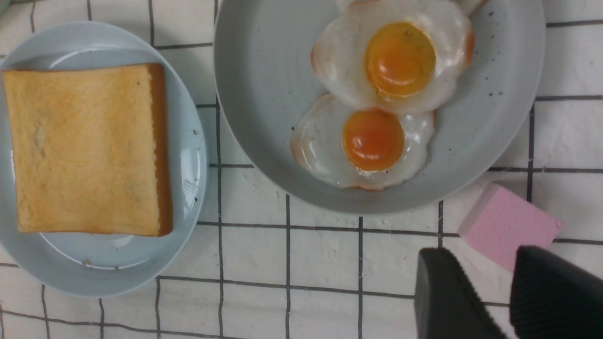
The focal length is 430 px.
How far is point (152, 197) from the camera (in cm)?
28.3
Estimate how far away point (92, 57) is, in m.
0.303
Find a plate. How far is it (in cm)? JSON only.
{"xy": [93, 265], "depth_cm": 31.7}
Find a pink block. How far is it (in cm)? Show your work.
Location: (505, 224)
Edge pixels: (490, 258), (527, 202)
Size in the image = √((527 − 490)² + (258 − 202)²) = 67 px
Real size ≈ 3.4 cm
Depth = focal length × real size / size in the image = 430 × 3.4 / 67 = 21.8 cm
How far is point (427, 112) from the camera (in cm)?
24.5
